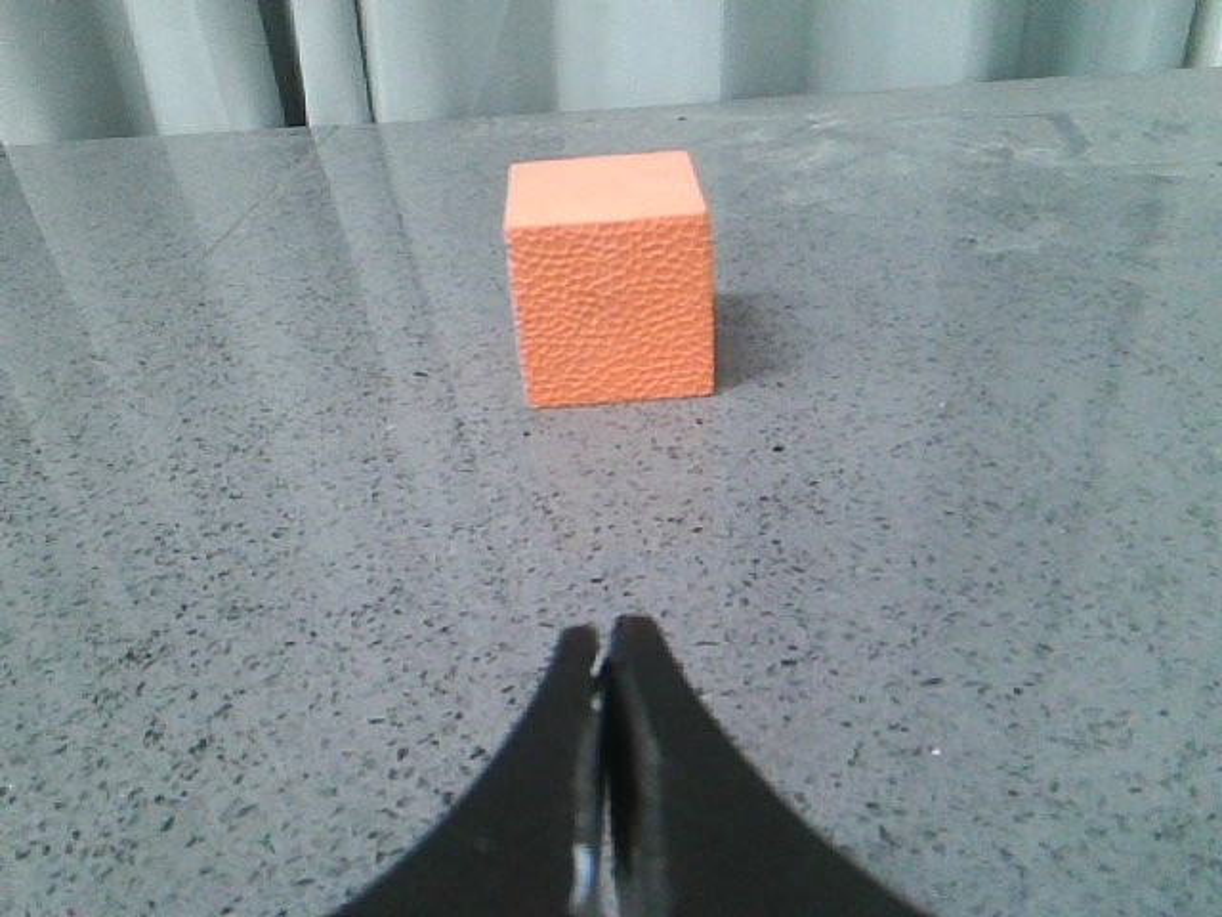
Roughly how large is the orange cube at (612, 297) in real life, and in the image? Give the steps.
Actual span ~ 8.1 cm
Endpoints: (601, 158), (621, 400)
Span in pixels = sqrt((621 - 601)**2 + (400 - 158)**2) = 243 px
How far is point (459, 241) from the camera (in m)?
0.43
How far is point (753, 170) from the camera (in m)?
0.49
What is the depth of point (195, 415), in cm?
30.7
